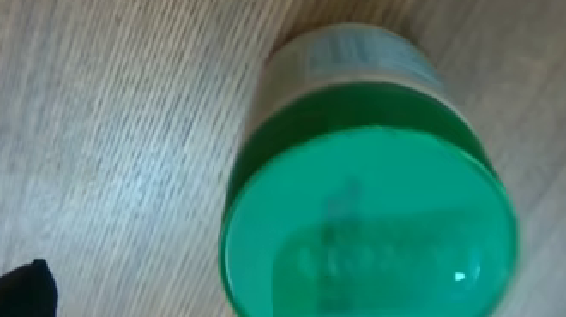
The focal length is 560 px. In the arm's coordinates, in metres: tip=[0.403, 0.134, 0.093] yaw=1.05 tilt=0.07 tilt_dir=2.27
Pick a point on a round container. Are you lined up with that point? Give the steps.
Round container: at (371, 228)
Where the gripper would land: (319, 211)
Offset right in the picture ≈ 0.011 m
Offset up in the picture ≈ -0.004 m
Picture right, in the arm's axes = (cos(yaw), sin(yaw)) = (cos(1.05), sin(1.05)) = (0.498, 0.867)
Picture up, in the arm's axes = (-sin(yaw), cos(yaw)) = (-0.867, 0.498)
Move = offset right × picture right + offset up × picture up = 0.011 × (0.498, 0.867) + (-0.004) × (-0.867, 0.498) = (0.009, 0.008) m
New position = tip + move = (0.403, 0.134) + (0.009, 0.008) = (0.412, 0.142) m
Length of the move = √(0.009² + 0.008²) = 0.012 m
Lined up (within 0.02 m)? 0.012 < 0.02, so yes
